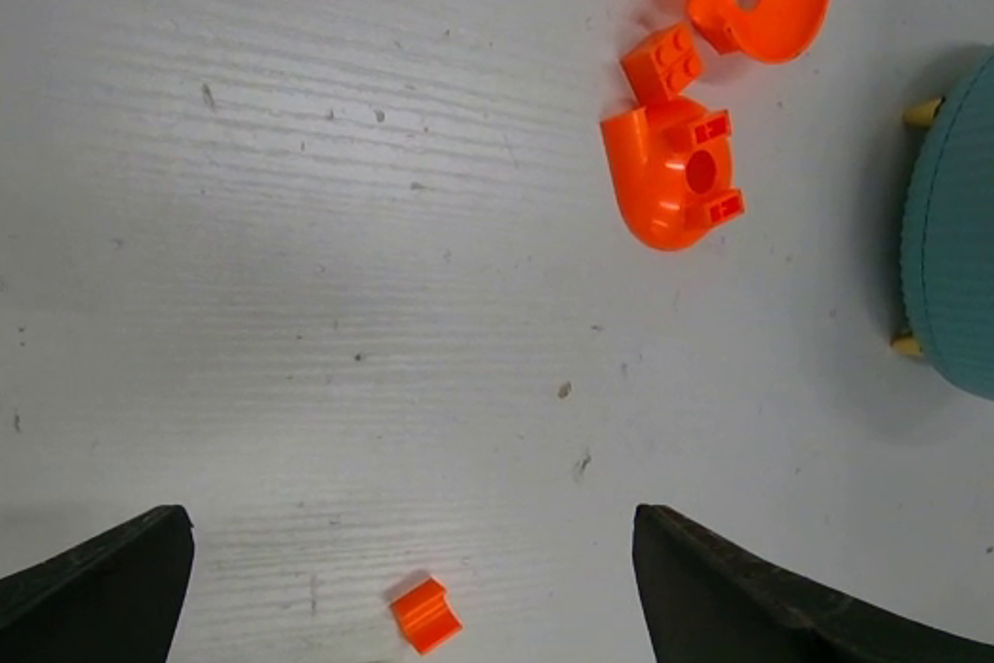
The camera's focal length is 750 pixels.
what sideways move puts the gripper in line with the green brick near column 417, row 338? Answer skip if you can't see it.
skip

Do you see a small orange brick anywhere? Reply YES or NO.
YES

